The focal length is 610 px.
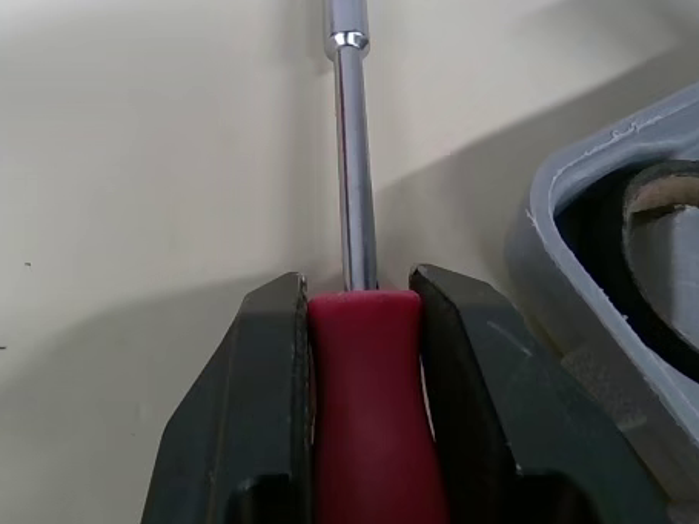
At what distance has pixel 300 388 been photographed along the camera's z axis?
0.236 feet

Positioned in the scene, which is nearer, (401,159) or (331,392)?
(331,392)

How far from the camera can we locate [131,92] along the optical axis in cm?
11.7

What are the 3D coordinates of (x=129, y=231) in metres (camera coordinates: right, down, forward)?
(-0.039, -0.005, 0.105)

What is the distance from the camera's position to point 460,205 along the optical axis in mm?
113

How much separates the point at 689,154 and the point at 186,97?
0.316 feet

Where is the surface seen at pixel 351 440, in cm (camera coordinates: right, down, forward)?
(0.0, 2.4, 8.3)

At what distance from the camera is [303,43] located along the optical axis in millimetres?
127

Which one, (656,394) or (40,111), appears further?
(40,111)

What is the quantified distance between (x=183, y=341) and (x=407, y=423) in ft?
0.127

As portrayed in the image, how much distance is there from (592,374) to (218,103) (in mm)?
83

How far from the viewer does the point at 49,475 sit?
0.087 metres

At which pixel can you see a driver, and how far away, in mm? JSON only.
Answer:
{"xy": [374, 461], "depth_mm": 82}

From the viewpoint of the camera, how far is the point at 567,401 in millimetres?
67

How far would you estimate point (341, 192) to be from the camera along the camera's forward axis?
11.0cm

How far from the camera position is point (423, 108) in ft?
0.402

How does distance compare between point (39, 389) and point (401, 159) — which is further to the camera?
point (401, 159)
